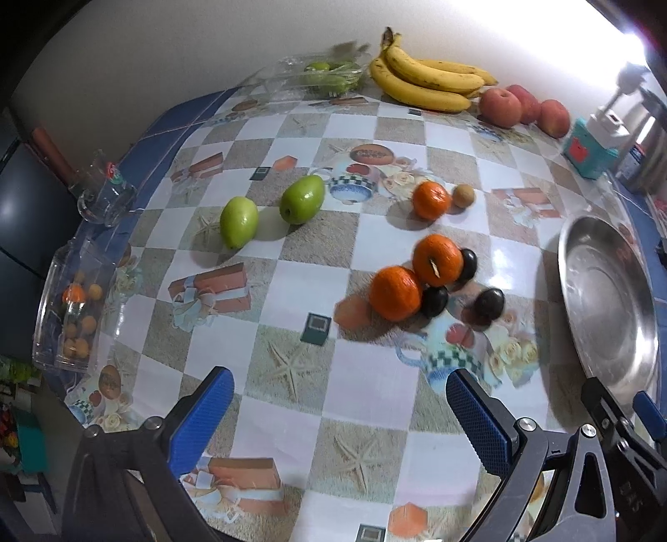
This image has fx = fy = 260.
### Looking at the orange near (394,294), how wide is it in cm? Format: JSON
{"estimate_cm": 3.8}

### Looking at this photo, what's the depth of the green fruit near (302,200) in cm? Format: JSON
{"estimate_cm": 21.2}

